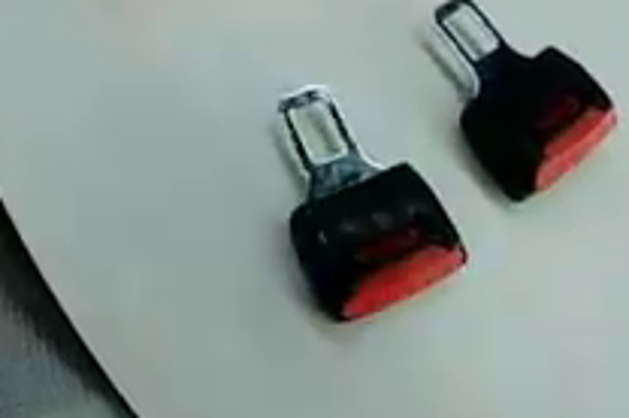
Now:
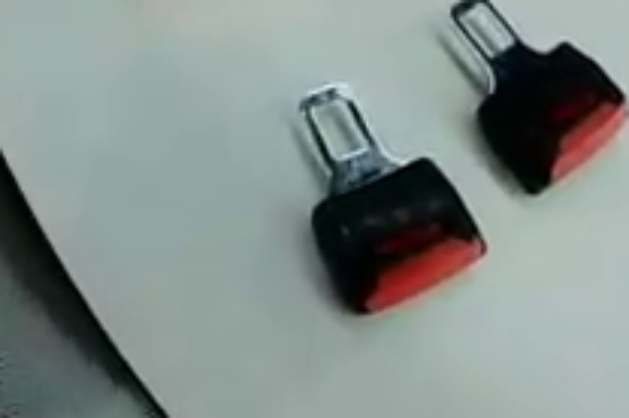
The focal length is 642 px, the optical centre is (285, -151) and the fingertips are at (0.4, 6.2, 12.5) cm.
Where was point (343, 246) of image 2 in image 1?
[321, 253]
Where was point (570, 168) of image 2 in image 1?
[555, 175]
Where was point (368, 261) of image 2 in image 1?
[345, 268]
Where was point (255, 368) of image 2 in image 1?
[232, 376]
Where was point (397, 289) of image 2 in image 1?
[375, 296]
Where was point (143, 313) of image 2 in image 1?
[122, 317]
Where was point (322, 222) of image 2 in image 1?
[300, 228]
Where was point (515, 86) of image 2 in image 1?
[499, 89]
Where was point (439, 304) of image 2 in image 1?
[420, 312]
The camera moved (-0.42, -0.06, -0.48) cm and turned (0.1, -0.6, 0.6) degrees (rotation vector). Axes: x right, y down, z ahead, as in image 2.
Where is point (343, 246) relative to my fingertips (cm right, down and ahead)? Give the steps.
In image 1: (321, 253)
Lens distortion: too large to triangulate
Depth by eye ≈ 18.8 cm
Right of the camera ≈ 2.0 cm
Down from the camera ≈ 13.5 cm
From the fingertips = (right, down, depth) - fingertips = (2.0, 13.5, 18.8) - (0.4, 6.2, 12.5) = (1.6, 7.3, 6.3) cm
Would the fingertips close on that exact spot? no
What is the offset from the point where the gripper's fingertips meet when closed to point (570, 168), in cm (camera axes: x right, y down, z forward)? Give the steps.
In image 1: (555, 175)
Lens distortion: too large to triangulate
Depth by eye ≈ 21.5 cm
Right of the camera ≈ 11.3 cm
Down from the camera ≈ 12.7 cm
From the fingertips = (right, down, depth) - fingertips = (11.3, 12.7, 21.5) - (0.4, 6.2, 12.5) = (10.9, 6.5, 9.0) cm
Would the fingertips close on that exact spot? no
